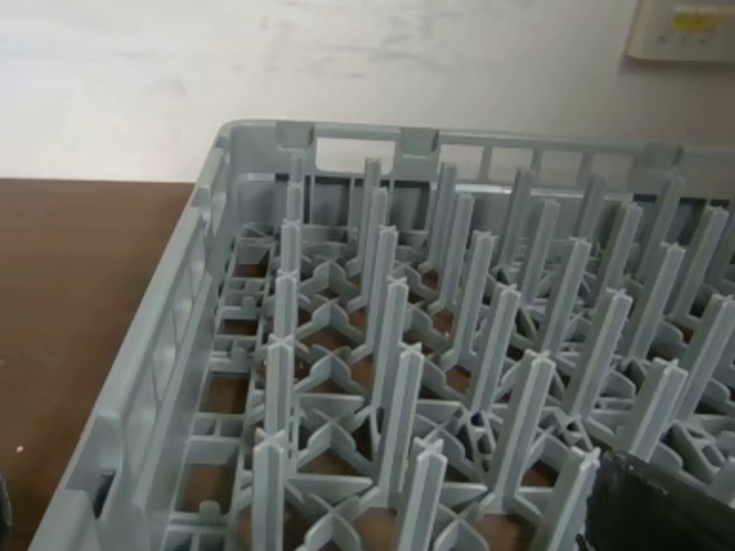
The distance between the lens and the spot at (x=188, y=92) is 56 centimeters.
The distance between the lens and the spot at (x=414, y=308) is 42 centimeters.
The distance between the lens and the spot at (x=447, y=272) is 45 centimeters.
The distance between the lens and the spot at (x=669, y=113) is 64 centimeters.
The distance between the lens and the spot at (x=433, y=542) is 27 centimeters.
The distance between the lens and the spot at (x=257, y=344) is 37 centimeters.
